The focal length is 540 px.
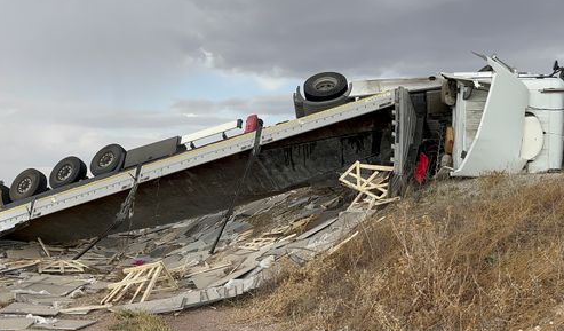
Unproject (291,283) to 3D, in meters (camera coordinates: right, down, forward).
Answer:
(0.11, 1.43, 6.56)

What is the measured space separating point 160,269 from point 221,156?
2.66 metres

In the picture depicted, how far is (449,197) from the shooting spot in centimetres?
811

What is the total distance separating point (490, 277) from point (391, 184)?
408 cm

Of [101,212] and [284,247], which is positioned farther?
[101,212]

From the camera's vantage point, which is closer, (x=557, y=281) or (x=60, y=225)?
(x=557, y=281)

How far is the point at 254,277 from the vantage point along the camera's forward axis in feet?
23.3

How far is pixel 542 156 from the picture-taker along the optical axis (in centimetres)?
927

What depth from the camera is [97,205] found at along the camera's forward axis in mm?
10954

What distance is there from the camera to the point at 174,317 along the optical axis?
650 cm

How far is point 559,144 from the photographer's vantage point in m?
9.32

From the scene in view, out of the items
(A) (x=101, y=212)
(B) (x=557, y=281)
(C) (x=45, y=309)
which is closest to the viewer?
(B) (x=557, y=281)

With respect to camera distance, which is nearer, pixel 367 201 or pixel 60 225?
pixel 367 201

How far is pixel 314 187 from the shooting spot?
39.8 feet

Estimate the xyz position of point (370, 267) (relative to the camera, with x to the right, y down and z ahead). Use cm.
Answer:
(100, 116, 619)

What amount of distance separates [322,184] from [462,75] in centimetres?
371

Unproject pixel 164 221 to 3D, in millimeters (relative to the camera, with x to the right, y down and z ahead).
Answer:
(-2579, 1226, 11768)

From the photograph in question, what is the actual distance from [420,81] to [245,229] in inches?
188

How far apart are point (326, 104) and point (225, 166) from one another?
2.35 metres

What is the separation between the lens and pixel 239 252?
31.2 feet

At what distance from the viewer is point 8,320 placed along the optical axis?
6.42 meters

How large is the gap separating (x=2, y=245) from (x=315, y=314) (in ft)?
28.3

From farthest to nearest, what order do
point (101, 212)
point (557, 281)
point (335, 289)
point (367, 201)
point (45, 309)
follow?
1. point (101, 212)
2. point (367, 201)
3. point (45, 309)
4. point (335, 289)
5. point (557, 281)
